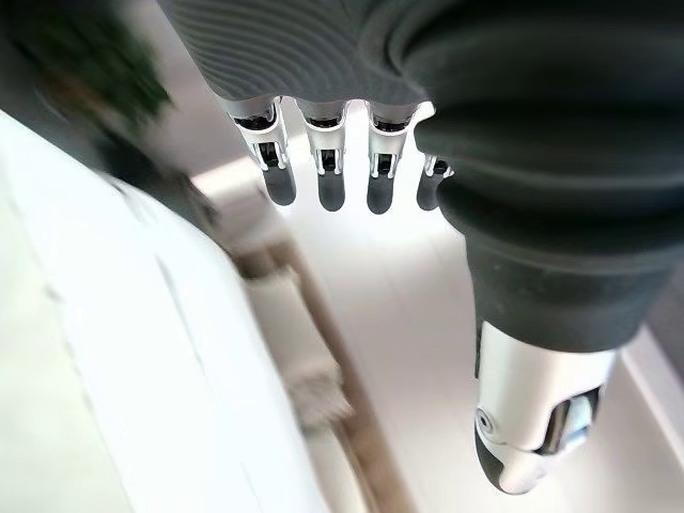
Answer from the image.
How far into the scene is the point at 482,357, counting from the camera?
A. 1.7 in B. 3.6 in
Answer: B
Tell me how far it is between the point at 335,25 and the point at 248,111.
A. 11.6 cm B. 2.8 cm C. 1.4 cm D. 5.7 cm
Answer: D
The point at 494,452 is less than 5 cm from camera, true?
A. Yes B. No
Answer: B
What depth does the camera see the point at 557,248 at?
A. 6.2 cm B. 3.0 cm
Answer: A
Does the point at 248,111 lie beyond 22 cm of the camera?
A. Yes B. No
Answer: B
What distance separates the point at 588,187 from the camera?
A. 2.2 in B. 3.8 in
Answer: A
